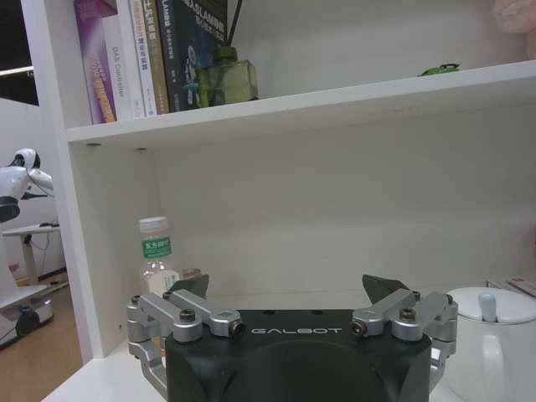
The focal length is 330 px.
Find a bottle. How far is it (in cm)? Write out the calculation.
Pixel: (228, 83)
Edge pixels: (199, 78), (254, 71)
Size in pixels = √((254 - 199)² + (78 - 71)²) = 55 px
Actual size ≈ 9.1 cm
Depth = focal length × actual size / size in pixels = 330 × 9.1 / 55 = 54.6 cm
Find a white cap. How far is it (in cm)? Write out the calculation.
Pixel: (157, 224)
Edge pixels: (139, 227), (168, 222)
Size in pixels = √((168 - 139)² + (227 - 222)²) = 29 px
Actual size ≈ 4.2 cm
Depth = focal length × actual size / size in pixels = 330 × 4.2 / 29 = 47.8 cm
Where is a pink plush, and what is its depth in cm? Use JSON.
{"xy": [514, 14], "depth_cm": 46.0}
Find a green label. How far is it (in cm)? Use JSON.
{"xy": [159, 247], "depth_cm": 48.6}
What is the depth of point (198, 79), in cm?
53.7
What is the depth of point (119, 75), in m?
0.503
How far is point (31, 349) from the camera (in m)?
2.232
